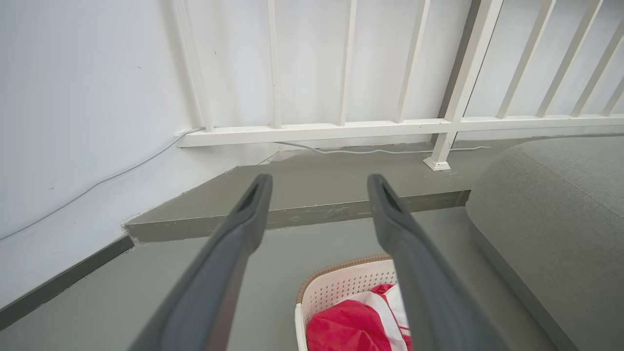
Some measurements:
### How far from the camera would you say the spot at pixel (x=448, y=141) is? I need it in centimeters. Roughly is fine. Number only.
82

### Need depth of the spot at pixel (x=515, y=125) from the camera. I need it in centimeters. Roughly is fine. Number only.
83

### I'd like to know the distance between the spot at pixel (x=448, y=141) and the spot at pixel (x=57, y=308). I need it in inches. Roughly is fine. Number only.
46

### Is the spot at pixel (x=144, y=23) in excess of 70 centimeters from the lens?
nope

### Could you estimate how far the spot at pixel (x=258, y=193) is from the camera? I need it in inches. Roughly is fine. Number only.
4

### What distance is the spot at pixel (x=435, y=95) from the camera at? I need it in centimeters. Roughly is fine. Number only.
101

